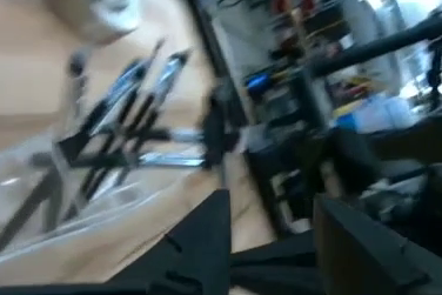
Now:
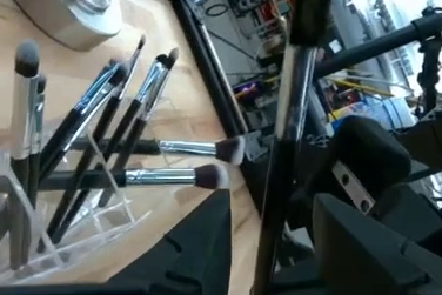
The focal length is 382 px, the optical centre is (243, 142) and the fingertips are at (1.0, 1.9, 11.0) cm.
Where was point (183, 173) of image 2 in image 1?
[191, 159]
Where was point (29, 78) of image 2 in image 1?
[76, 78]
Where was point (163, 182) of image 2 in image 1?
[174, 165]
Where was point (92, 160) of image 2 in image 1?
[112, 144]
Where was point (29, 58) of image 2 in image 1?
[79, 61]
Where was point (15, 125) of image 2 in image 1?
[62, 112]
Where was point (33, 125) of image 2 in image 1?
[73, 113]
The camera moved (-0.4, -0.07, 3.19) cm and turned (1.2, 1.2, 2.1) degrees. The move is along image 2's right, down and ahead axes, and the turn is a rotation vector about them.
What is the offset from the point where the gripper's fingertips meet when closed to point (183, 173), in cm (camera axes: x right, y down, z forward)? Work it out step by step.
Same point in image 1: (191, 159)
Lens distortion: small
Corrected for the turn = (191, 159) rotated by (-1.2, -1.2, -2.1) degrees = (184, 169)
Parallax in y = 169 - 173 = -4 px, too small to triangulate
Depth by eye ~ 26.8 cm
Right of the camera = (x - centre x) * depth / focal length = (183 - 243) * 26.8 / 382 = -4.2 cm
Down from the camera = (y - centre y) * depth / focal length = (173 - 142) * 26.8 / 382 = 2.2 cm
Offset = (right, down, depth) - fingertips = (-4.2, 2.2, 26.8) - (1.0, 1.9, 11.0) = (-5.2, 0.3, 15.8) cm
Is that point where the fingertips would close? no
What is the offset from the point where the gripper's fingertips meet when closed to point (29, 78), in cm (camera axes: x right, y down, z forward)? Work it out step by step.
Same point in image 1: (76, 78)
Lens distortion: small
Corrected for the turn = (76, 78) rotated by (-1.2, -1.2, -2.1) degrees = (65, 92)
Parallax in x = 65 - 29 = 36 px
Pixels from centre = 65 - 243 = -178 px
Depth = (focal length * move right - pixels from centre * move ahead) / parallax = (382 * (-0.4) - (-178) * 3.19) / 36 = (-152.8 - (-567.82)) / 36 = 415.02 / 36 = 11.5 cm
Right of the camera = (x - centre x) * depth / focal length = (29 - 243) * 11.5 / 382 = -6.4 cm
Down from the camera = (y - centre y) * depth / focal length = (78 - 142) * 11.5 / 382 = -1.9 cm
Offset = (right, down, depth) - fingertips = (-6.4, -1.9, 11.5) - (1.0, 1.9, 11.0) = (-7.4, -3.8, 0.5) cm
Is that point where the fingertips would close? no
